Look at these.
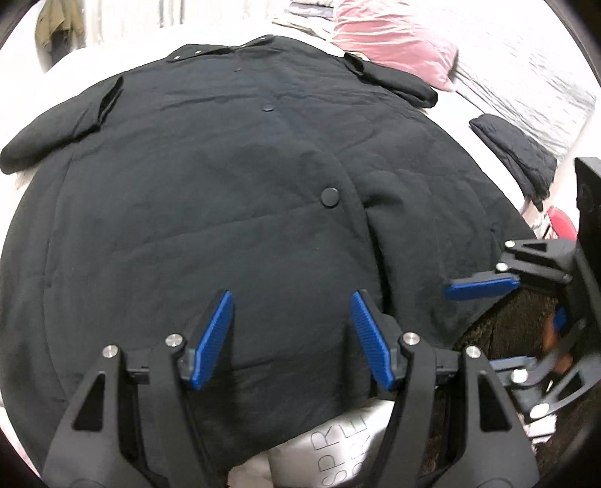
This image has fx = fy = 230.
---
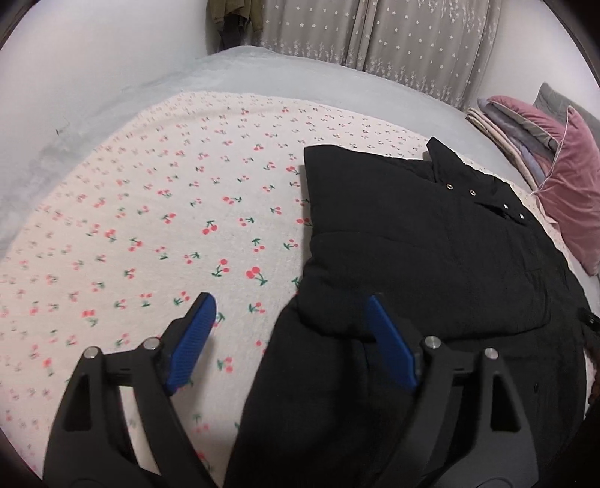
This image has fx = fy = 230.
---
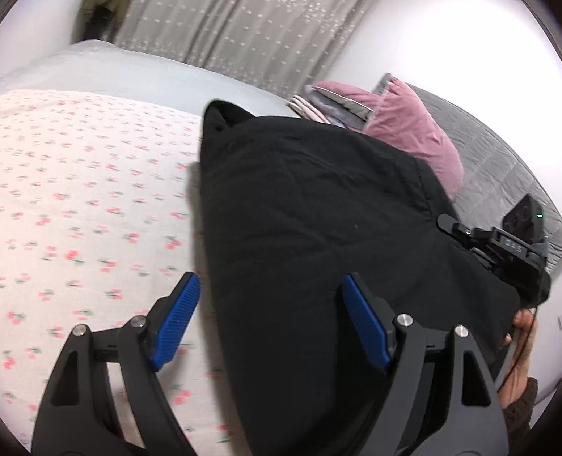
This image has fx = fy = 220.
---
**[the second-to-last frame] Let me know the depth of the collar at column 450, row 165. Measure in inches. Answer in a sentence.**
The collar at column 450, row 165 has a depth from the camera of 12.4 inches.

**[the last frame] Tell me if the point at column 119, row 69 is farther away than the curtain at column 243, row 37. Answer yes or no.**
no

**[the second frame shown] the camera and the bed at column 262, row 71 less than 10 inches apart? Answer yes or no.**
no

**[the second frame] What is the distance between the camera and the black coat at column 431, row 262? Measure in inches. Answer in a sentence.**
The black coat at column 431, row 262 sits 6.0 inches from the camera.

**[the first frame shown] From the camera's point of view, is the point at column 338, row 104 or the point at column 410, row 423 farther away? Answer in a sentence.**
When the point at column 410, row 423 and the point at column 338, row 104 are compared by camera distance, the farther is the point at column 338, row 104.

